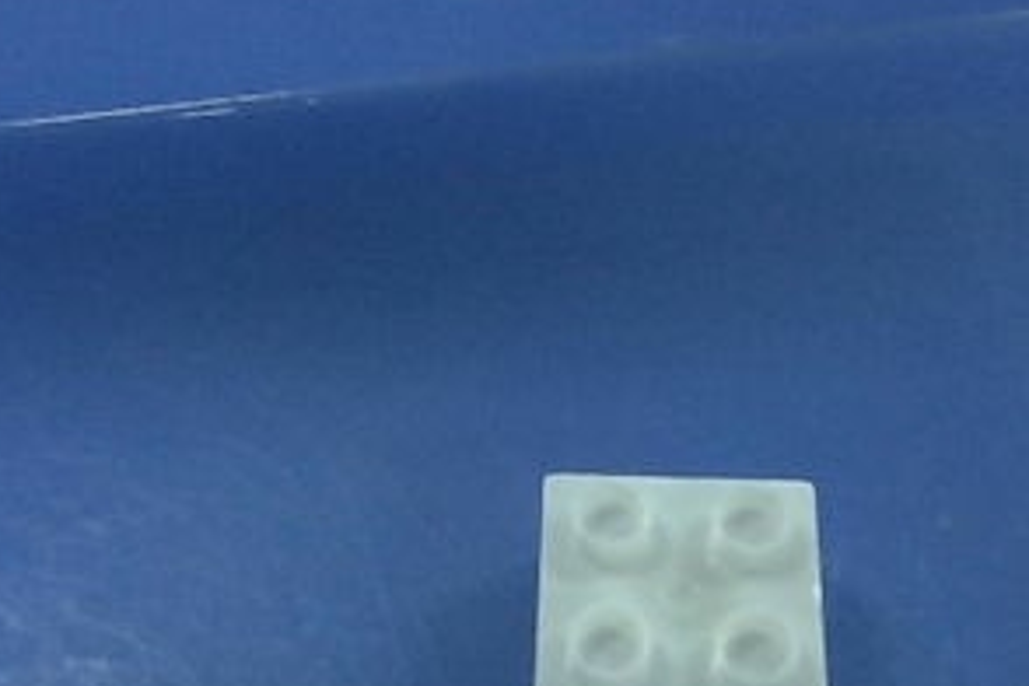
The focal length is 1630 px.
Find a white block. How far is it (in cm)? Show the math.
Pixel: (680, 589)
Edge pixels: (538, 633), (822, 639)
Span in the image = √((822 - 538)² + (639 - 633)²) = 284 px
Physical span ≈ 3.2 cm
Distance = focal length · physical span / span in the image = 1630 · 3.2 / 284 = 18.4 cm
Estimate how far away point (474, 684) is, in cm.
20.2
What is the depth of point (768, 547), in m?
0.188
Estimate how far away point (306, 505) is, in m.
0.216
